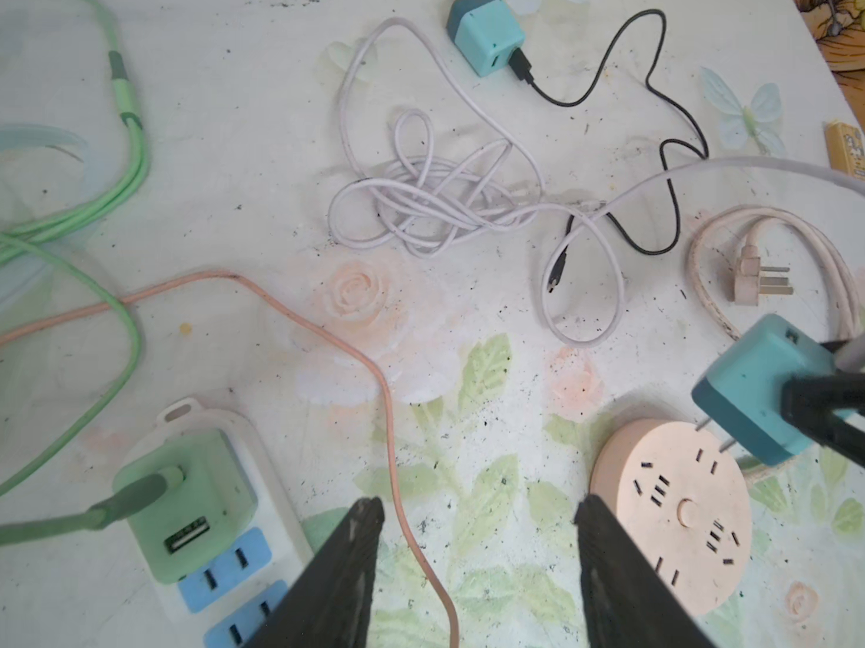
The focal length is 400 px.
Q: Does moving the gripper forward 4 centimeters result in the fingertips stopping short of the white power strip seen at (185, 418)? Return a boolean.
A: True
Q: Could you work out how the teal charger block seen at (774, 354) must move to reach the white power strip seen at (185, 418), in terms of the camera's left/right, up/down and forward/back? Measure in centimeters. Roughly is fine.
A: Left 26 centimeters, then down 3 centimeters, then forward 4 centimeters.
